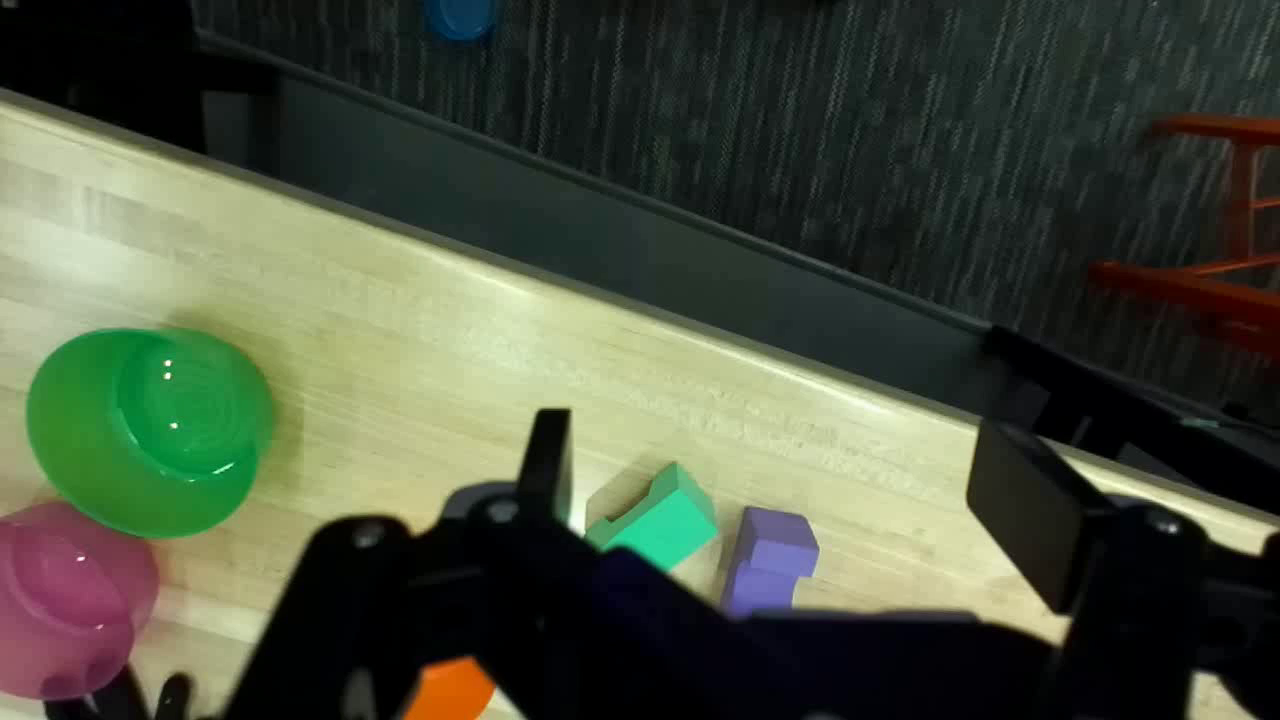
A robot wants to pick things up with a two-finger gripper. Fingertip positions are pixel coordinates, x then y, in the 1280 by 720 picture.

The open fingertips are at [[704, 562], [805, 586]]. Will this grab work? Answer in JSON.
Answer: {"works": true}

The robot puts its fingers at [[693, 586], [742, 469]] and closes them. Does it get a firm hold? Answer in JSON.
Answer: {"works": false, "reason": "slips"}

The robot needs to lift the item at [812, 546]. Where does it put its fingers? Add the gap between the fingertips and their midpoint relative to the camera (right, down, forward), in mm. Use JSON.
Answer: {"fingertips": [[723, 605], [771, 489]], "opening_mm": 86, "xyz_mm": [65, 115, 447]}

